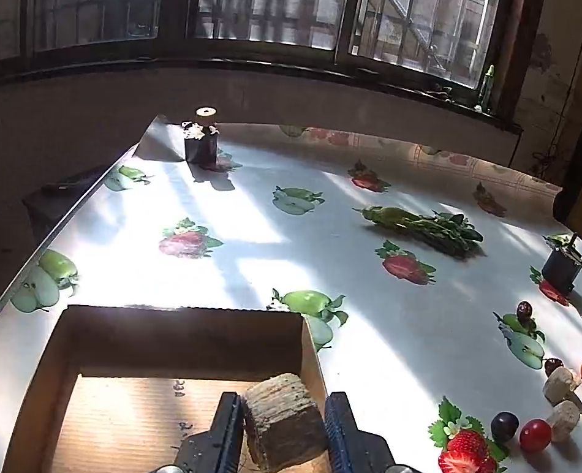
How far back from the lens is pixel (395,333)?
34.8 centimetres
Between pixel (315,383) and pixel (274,421), which is at greater depth?
pixel (315,383)
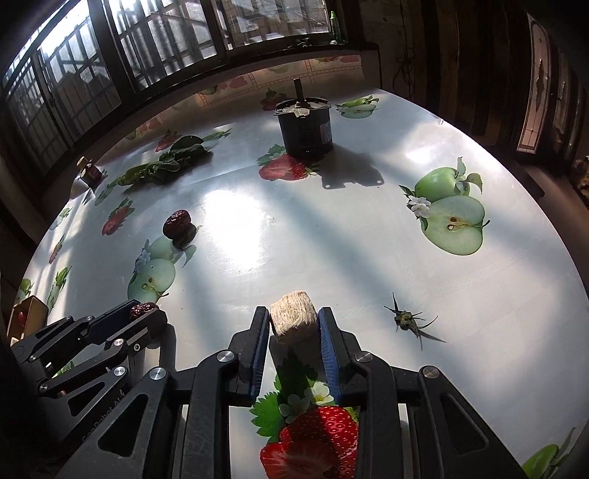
How far back from the lens is pixel (210,277)?
16.4 centimetres
Between pixel (105,211) and pixel (264,243), which is at greater depth?
pixel (105,211)
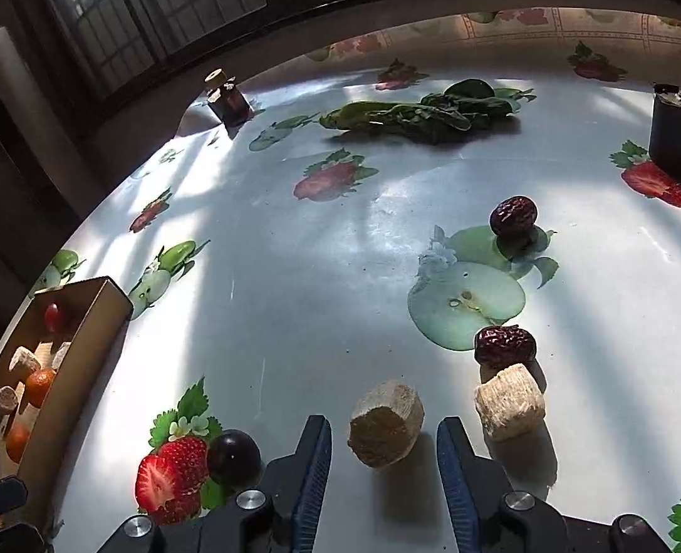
How far back from the lens is pixel (613,486)?
10.0 centimetres
Between pixel (114,211) and pixel (74,484), which is at greater depth?
pixel (114,211)
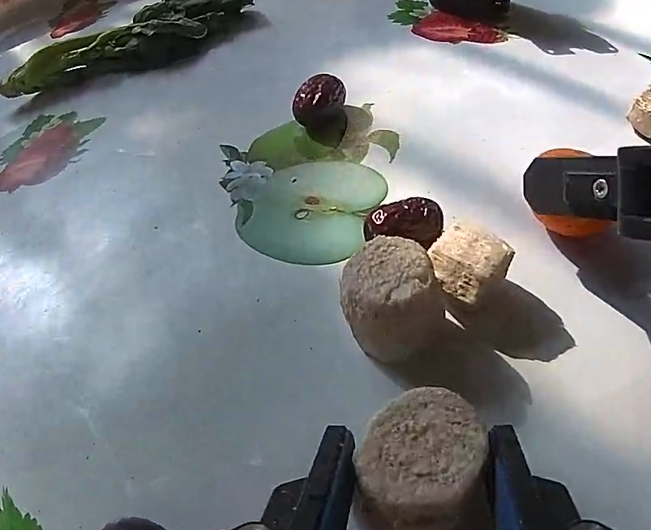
How far back from the lens is pixel (431,191)?
18.8 centimetres
Between pixel (509,217) and pixel (141,493), which is at greater depth?
pixel (509,217)
